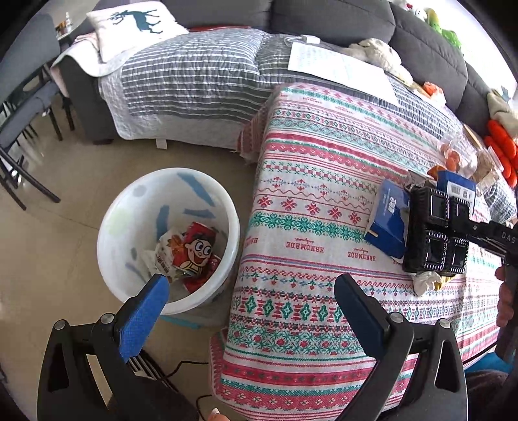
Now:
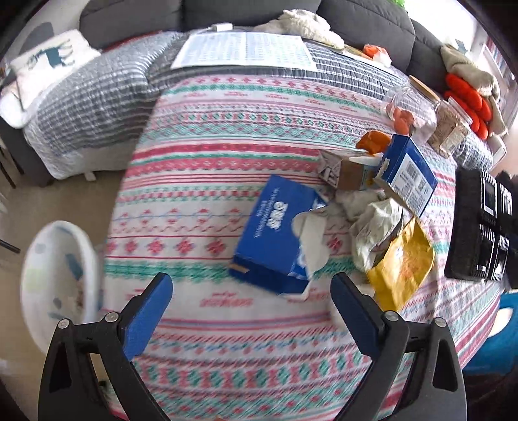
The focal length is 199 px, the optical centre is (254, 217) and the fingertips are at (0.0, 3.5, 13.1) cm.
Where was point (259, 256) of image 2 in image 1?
[386, 227]
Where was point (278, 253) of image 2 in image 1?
[394, 229]
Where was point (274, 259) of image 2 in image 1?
[393, 231]
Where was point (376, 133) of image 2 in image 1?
[440, 167]
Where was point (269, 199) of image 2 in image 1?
[387, 193]
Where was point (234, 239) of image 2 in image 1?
[364, 215]
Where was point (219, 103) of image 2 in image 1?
[334, 114]
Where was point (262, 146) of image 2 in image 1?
[371, 157]
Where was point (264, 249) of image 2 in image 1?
[388, 224]
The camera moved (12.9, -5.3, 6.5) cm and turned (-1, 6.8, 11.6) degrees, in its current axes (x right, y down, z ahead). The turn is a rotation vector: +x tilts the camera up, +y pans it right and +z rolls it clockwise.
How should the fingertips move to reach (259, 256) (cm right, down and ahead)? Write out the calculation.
Match in image 1: (386, 227)
Lens distortion: too large to triangulate
Depth ≈ 15.4 cm
Right of the camera = (x − centre x) × depth ÷ focal length = (259 − 254) × 15.4 ÷ 199 = 0.4 cm
Down from the camera = (y − centre y) × depth ÷ focal length = (256 − 217) × 15.4 ÷ 199 = 3.0 cm
From the fingertips = (right, down, depth) − fingertips = (0.4, 3.0, 15.4) − (0.0, 3.5, 13.1) = (0.4, -0.5, 2.3) cm
Would the fingertips close on that exact spot? no
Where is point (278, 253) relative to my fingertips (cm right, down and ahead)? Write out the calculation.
Match in image 1: (394, 229)
Lens distortion: too large to triangulate
Depth ≈ 15.7 cm
Right of the camera = (x − centre x) × depth ÷ focal length = (278 − 254) × 15.7 ÷ 199 = 1.9 cm
Down from the camera = (y − centre y) × depth ÷ focal length = (253 − 217) × 15.7 ÷ 199 = 2.8 cm
From the fingertips = (right, down, depth) − fingertips = (1.9, 2.8, 15.7) − (0.0, 3.5, 13.1) = (1.9, -0.7, 2.6) cm
Would the fingertips close on that exact spot? no
